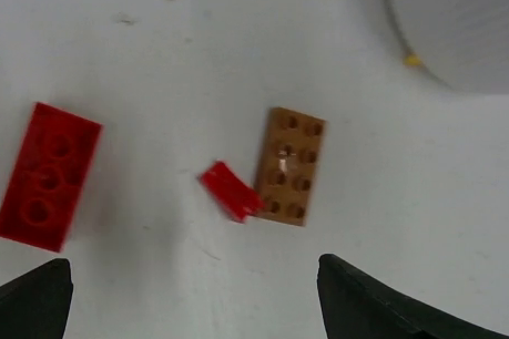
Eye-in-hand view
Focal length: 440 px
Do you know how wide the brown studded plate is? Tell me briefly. I'd say 0.032 m.
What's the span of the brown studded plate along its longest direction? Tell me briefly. Probably 0.063 m.
